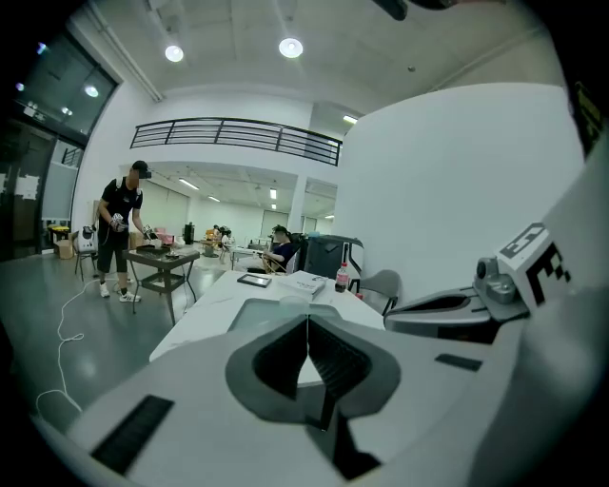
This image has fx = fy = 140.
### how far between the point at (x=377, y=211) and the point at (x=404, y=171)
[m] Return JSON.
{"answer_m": 0.61}

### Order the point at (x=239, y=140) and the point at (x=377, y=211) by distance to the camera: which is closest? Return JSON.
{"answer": "point at (x=377, y=211)"}

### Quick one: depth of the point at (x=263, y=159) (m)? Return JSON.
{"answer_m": 2.83}

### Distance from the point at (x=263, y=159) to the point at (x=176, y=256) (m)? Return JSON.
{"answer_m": 2.67}

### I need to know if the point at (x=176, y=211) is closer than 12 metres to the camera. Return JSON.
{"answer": true}

